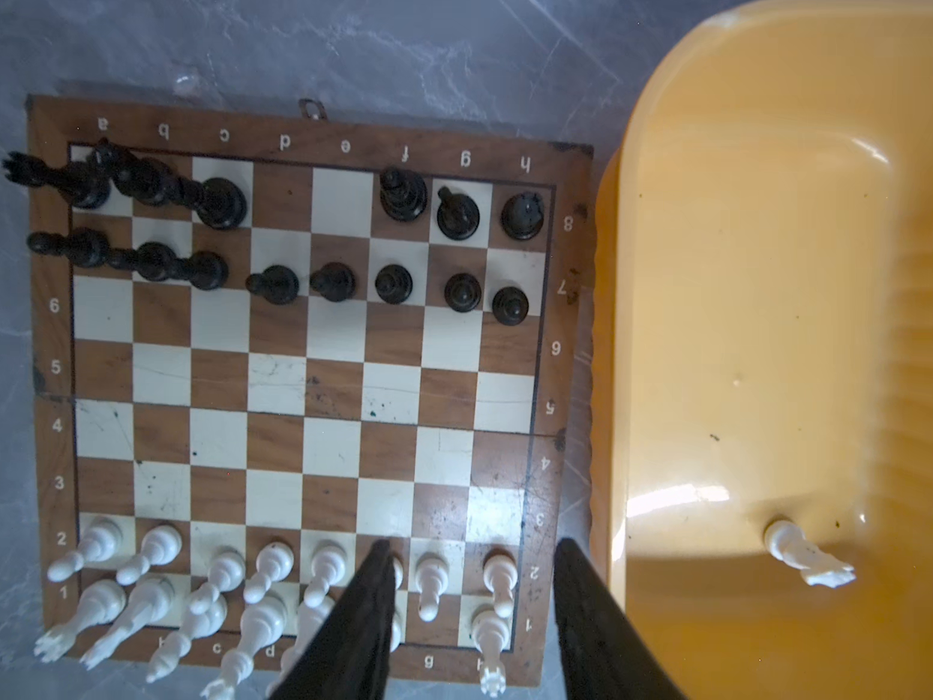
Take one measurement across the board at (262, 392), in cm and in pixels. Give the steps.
True size ~ 23.8 cm
Edge pixels: (33, 374), (566, 417)
Size in pixels = sqrt((566 - 33)**2 + (417 - 374)**2) = 535 px
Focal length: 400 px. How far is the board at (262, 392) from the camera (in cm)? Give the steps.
Depth = focal length * true size / size in pixels = 400 * 23.8 / 535 = 17.8 cm
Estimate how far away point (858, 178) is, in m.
0.185
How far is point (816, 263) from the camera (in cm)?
18.9
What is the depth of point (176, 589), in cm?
19.0
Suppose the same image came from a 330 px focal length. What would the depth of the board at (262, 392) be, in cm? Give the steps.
Depth = focal length * true size / size in pixels = 330 * 23.8 / 535 = 14.7 cm
